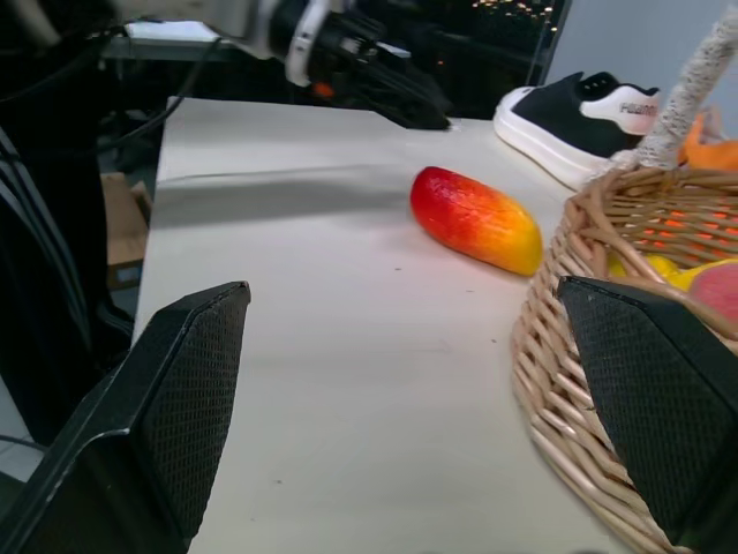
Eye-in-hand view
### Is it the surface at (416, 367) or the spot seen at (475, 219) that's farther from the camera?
spot seen at (475, 219)

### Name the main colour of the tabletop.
White

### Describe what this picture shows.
A red and yellow fruit lies on a white table between a wicker basket and a black and white shoe, with a robot arm in the background and black gripper fingers in the foreground.

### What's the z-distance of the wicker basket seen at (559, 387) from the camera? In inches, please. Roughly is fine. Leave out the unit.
7

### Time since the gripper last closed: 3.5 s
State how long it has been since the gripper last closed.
It has been 3.5 seconds since the gripper last closed.

